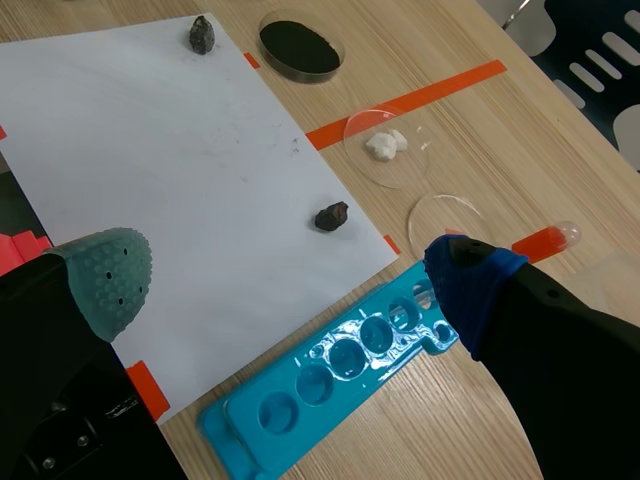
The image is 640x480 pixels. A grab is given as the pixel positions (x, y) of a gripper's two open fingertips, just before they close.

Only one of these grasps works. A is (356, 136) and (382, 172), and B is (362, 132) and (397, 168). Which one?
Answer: B

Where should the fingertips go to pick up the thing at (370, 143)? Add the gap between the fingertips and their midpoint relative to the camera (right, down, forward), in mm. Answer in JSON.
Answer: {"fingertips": [[369, 128], [402, 165]], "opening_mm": 48, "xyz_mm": [56, -87, 372]}

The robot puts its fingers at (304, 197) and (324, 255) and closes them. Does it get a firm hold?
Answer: No

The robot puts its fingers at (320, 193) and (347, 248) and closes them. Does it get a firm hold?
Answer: Yes

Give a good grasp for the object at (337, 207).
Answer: [[321, 201], [339, 242]]

